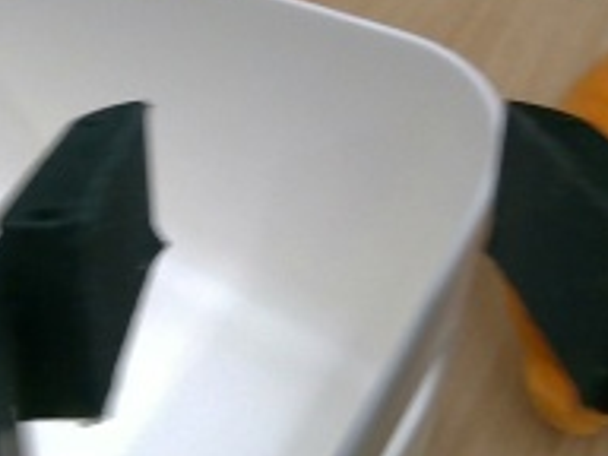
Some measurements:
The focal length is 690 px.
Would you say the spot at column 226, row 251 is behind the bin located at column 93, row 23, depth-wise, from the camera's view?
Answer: Yes.
